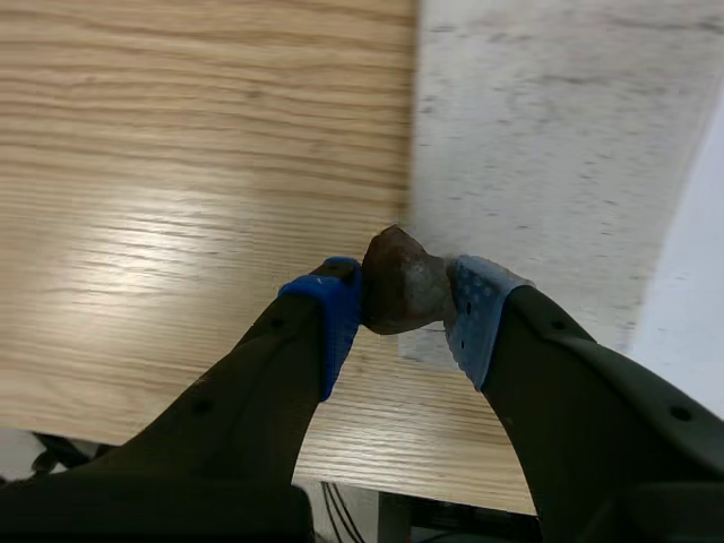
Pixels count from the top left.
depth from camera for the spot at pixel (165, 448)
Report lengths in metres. 0.066
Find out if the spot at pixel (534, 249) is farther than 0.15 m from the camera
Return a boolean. False
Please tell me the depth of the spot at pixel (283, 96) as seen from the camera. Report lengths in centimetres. 11.1
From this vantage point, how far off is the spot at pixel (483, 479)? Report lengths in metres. 0.167
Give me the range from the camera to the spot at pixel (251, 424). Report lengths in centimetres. 7.7
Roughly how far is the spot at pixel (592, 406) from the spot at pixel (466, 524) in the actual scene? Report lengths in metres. 0.413
